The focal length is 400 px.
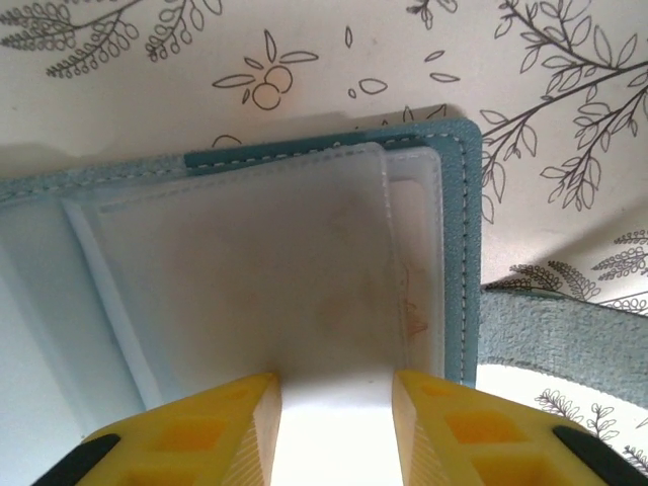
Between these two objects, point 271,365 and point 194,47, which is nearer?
point 194,47

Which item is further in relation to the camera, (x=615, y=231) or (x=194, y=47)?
(x=615, y=231)

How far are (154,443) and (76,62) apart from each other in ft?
0.222

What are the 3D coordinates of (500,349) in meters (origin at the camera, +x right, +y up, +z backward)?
(0.044, -0.027, -0.100)

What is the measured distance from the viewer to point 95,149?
0.076 meters

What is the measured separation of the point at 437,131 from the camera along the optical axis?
7.9 centimetres

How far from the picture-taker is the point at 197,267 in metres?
0.083

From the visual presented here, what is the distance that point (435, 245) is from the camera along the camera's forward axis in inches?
3.38

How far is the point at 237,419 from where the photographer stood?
68 mm

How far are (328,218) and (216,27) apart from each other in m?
0.041

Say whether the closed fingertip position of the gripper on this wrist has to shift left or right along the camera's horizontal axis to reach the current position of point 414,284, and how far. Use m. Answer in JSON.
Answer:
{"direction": "right", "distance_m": 0.018}

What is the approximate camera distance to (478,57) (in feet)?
0.247

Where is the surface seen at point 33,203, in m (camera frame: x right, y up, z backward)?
(-0.058, 0.008, -0.077)

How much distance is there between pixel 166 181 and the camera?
78 millimetres

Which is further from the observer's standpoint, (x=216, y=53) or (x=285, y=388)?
(x=285, y=388)

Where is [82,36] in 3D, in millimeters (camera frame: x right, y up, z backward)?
(-43, 37, -69)

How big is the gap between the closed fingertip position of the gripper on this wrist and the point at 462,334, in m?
0.033

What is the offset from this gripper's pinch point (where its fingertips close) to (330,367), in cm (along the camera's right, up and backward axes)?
(-0.1, 0.5, 0.0)

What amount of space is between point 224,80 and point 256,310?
0.156 feet

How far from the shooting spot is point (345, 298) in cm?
8.8

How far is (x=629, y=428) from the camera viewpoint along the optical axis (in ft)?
0.389

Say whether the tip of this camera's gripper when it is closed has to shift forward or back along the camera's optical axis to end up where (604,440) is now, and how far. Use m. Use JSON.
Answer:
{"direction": "forward", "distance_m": 0.026}

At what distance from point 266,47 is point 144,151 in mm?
31

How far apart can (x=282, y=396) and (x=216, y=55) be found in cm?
7.7
